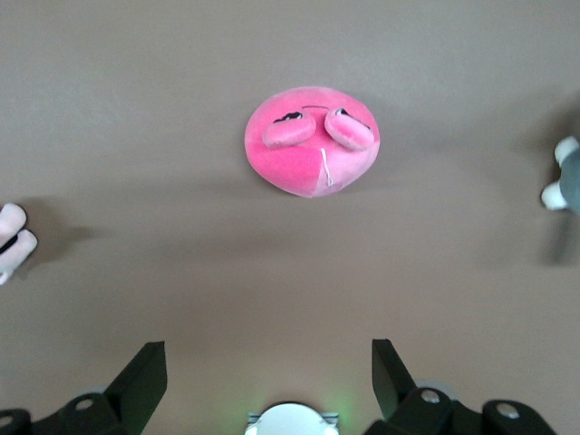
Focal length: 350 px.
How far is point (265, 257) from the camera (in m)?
0.624
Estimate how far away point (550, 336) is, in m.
0.633
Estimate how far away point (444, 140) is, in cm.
55.4
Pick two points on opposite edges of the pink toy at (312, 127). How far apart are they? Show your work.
Real size ~ 14.7 cm
Endpoints: (312, 87), (312, 197)
Apparent size = 197 - 87 = 110 px
